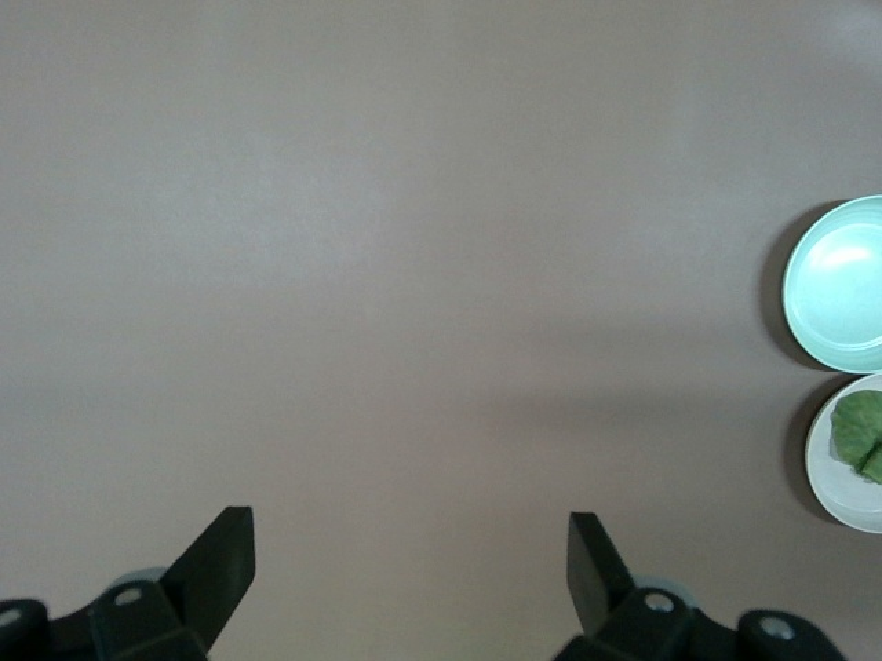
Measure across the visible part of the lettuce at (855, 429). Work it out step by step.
True span ≈ 9.6 cm
Edge pixels: (855, 393), (855, 471)
Span in pixels = 471 - 393 = 78 px
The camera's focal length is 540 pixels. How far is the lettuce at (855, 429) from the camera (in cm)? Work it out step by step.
Distance = focal length · true span / span in pixels = 540 · 9.6 / 78 = 66.5 cm
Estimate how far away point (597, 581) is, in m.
0.118
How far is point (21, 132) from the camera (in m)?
0.586
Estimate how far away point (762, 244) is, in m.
0.607
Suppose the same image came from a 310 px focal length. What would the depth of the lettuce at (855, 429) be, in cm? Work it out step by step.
Distance = focal length · true span / span in pixels = 310 · 9.6 / 78 = 38.2 cm
